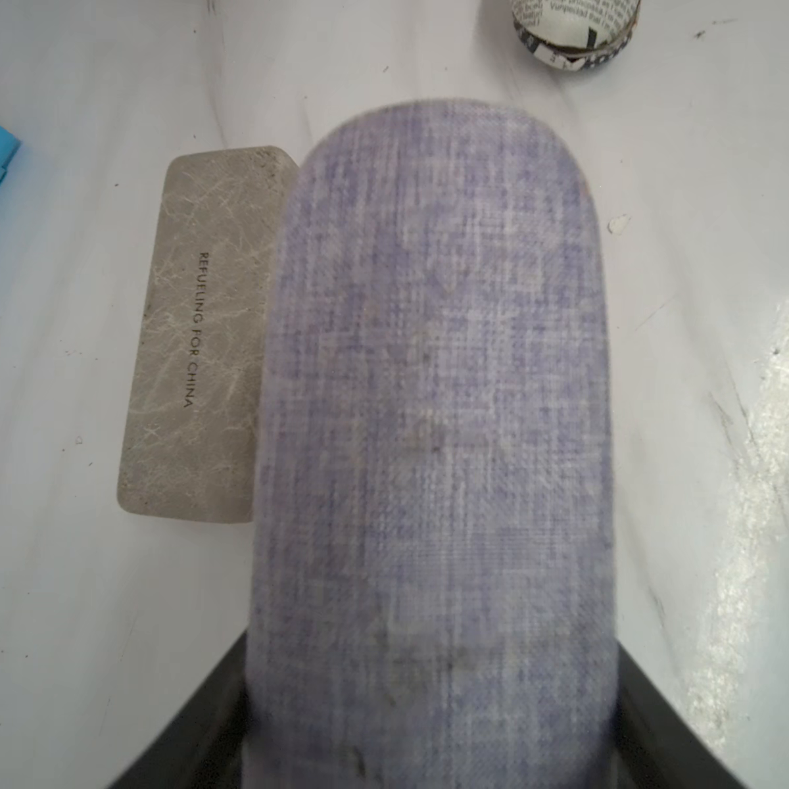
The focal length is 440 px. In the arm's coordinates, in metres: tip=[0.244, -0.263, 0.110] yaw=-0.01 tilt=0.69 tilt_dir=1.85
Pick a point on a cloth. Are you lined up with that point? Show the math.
Cloth: pixel (430, 669)
Spot straight below the gripper: (479, 554)
Gap right in the picture: about 0.008 m, ignoring height (the point only appears left of the landing spot because of the viewpoint)
Gap up in the picture: about 0.006 m, ignoring height (the point only appears below the landing spot because of the viewpoint)
Picture right, in the arm's axes = (cos(yaw), sin(yaw)) = (cos(-0.01), sin(-0.01)) = (1.000, -0.010)
Picture up, in the arm's axes = (-sin(yaw), cos(yaw)) = (0.010, 1.000)
Move = gap right * picture right + gap up * picture up = 0.008 * (1.000, -0.010) + 0.006 * (0.010, 1.000) = (0.008, 0.006) m
Goal = tip + move = (0.244, -0.263) + (0.008, 0.006) = (0.252, -0.257) m
Length of the move = sqrt(0.008^2 + 0.006^2) = 0.010 m
Lined up (within 0.02 m)? 0.010 < 0.02, so yes
